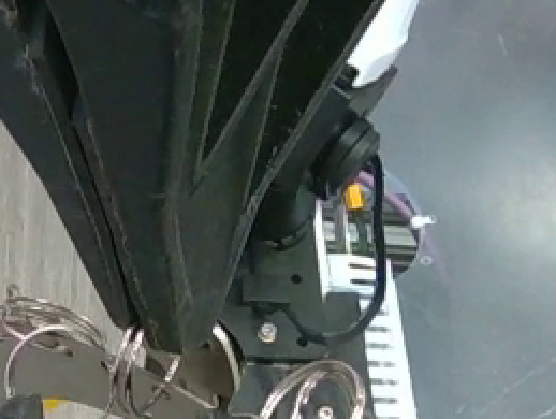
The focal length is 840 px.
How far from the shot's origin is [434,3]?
0.67 metres

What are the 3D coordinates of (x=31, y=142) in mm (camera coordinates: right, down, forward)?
(-32, -9, 107)

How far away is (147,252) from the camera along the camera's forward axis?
0.378 ft

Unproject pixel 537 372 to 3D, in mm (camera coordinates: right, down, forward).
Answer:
(147, 94, 504)

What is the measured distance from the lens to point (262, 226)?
47.6 centimetres

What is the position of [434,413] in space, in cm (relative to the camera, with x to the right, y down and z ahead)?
(8.5, 11.2, 47.2)

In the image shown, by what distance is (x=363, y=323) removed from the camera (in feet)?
1.46

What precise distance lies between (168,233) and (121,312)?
26 millimetres

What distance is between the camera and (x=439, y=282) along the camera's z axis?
0.52 m

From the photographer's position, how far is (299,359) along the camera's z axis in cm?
46.5

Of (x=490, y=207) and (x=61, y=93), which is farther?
(x=490, y=207)

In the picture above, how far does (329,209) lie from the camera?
0.53m

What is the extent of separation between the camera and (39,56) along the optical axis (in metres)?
0.09

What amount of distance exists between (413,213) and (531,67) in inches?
6.80

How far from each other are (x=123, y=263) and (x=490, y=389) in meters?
0.41

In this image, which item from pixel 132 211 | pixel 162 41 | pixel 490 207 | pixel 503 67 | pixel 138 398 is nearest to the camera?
pixel 162 41

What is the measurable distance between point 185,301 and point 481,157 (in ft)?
1.60

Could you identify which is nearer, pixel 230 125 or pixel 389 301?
pixel 230 125

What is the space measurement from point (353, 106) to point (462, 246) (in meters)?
0.18

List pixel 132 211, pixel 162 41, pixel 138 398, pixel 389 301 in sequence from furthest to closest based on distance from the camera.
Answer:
pixel 389 301, pixel 138 398, pixel 132 211, pixel 162 41

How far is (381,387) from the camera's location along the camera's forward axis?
472 millimetres

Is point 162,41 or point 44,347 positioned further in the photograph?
point 44,347

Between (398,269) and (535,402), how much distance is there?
0.350 ft
